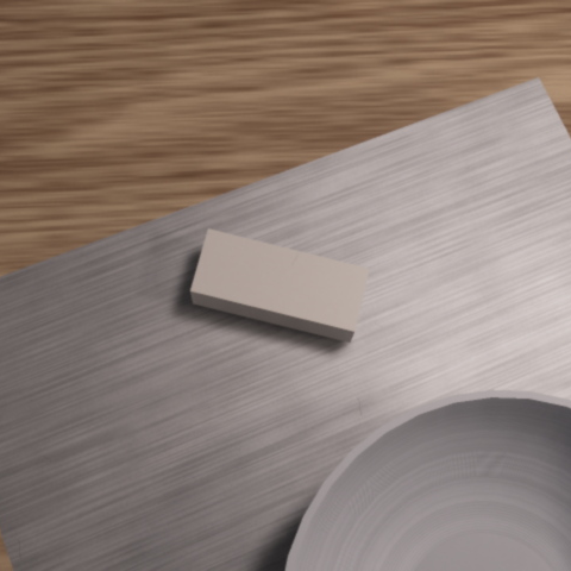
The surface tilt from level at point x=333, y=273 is 0°.
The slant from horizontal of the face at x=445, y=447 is 54°.
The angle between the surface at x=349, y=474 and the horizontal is 71°.
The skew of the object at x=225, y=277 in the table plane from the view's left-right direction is 14°.
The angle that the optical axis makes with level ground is 74°.
